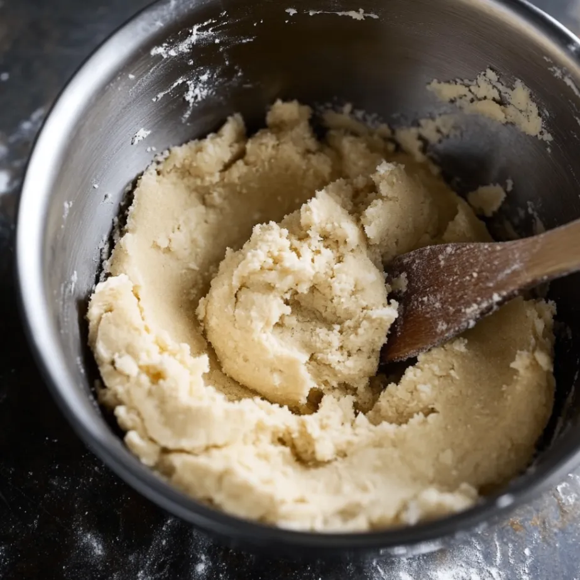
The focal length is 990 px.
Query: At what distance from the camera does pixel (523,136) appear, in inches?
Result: Around 15.0 in
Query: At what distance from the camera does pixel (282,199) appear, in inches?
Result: Around 15.9 in
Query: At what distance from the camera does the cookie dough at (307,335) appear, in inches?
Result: Around 14.5 in
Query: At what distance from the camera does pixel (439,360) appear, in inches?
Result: Around 14.2 in
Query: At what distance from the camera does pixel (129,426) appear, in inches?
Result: Around 13.0 in
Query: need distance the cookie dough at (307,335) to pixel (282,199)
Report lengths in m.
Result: Around 0.065 m
